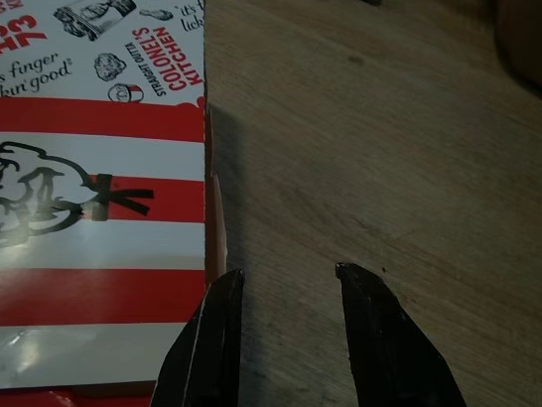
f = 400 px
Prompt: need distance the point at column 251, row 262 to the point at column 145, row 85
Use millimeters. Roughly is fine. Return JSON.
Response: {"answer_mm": 103}

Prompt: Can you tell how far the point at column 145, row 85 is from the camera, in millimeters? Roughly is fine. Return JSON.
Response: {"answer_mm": 154}

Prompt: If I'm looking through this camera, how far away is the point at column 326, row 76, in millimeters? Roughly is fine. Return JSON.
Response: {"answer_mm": 302}

